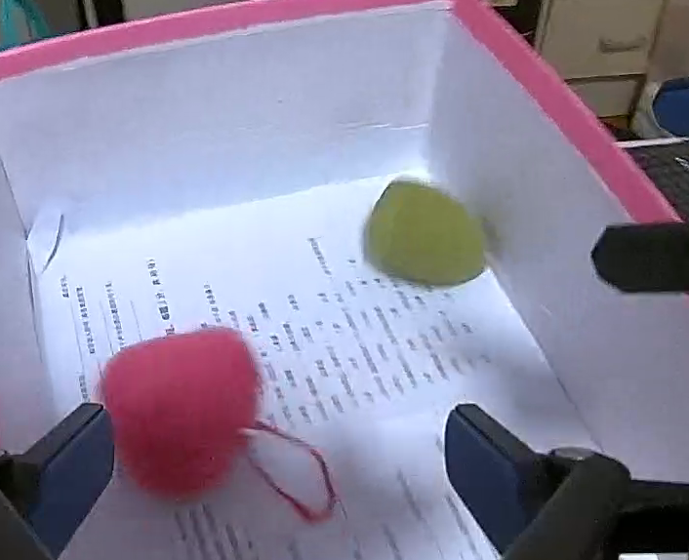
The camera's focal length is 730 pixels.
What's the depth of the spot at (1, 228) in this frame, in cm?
24.0
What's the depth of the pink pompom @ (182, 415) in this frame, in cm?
24.3
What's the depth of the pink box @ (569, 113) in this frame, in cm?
24.8
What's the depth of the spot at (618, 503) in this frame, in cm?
9.2
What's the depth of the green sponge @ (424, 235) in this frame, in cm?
31.8
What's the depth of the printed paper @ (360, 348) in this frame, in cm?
29.8
